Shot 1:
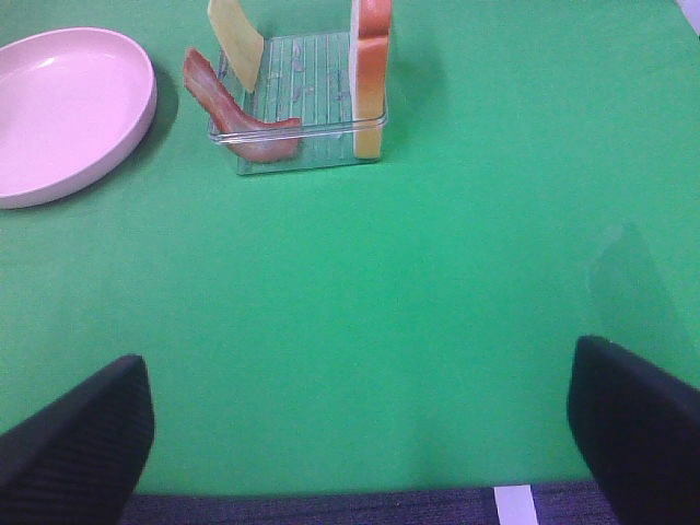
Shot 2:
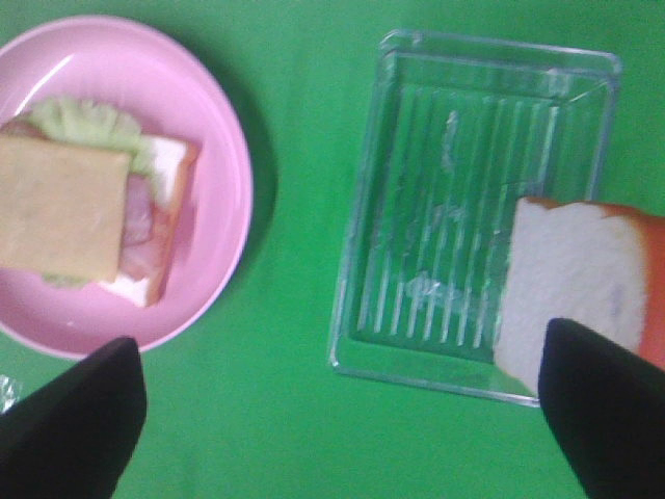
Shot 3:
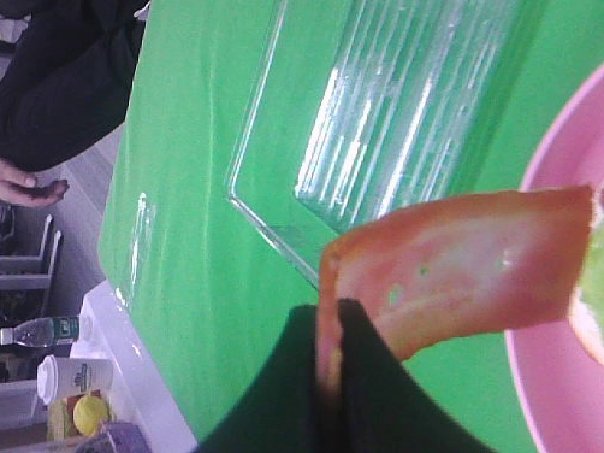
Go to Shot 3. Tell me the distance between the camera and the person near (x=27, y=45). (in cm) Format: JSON {"answer_cm": 104.8}
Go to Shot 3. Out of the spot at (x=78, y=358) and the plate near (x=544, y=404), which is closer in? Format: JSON {"answer": "plate near (x=544, y=404)"}
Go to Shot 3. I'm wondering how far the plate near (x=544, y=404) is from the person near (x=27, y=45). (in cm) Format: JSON {"answer_cm": 107.0}
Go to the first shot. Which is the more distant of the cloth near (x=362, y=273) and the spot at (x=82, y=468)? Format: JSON {"answer": "cloth near (x=362, y=273)"}
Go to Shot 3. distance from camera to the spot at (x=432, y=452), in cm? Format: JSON {"answer_cm": 7.1}
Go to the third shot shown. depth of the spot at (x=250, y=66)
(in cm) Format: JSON {"answer_cm": 45.4}
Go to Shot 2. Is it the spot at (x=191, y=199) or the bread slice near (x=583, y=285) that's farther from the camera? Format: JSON {"answer": "spot at (x=191, y=199)"}
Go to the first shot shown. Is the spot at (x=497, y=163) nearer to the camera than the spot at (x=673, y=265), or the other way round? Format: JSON {"answer": "spot at (x=673, y=265)"}
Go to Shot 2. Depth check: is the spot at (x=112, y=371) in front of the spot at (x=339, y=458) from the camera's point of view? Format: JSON {"answer": true}
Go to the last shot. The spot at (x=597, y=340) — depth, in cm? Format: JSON {"answer_cm": 20.5}
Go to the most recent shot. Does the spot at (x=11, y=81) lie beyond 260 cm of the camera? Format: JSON {"answer": false}
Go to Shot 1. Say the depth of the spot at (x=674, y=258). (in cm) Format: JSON {"answer_cm": 35.9}
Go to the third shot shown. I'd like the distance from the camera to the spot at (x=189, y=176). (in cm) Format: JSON {"answer_cm": 52.8}
